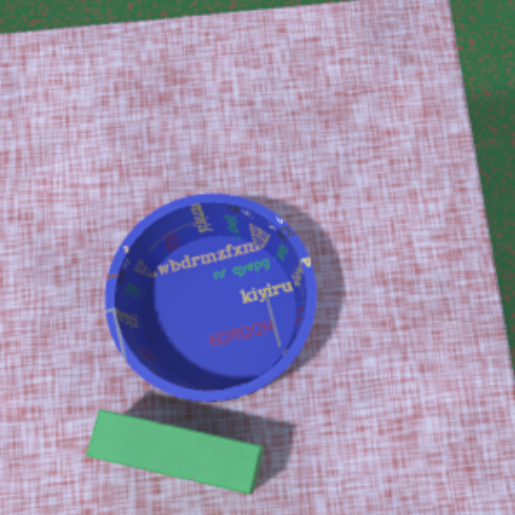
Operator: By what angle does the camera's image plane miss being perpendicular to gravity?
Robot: 14°
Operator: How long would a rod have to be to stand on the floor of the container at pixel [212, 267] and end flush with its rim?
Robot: 44mm
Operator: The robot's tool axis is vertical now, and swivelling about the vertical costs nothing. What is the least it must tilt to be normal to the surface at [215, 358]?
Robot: 0°
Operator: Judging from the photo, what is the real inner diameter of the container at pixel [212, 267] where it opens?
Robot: 92mm
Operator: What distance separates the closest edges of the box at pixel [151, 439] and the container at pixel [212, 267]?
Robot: 13mm
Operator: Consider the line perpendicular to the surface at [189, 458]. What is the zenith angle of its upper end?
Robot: 0°
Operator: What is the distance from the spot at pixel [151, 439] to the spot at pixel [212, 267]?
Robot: 104mm
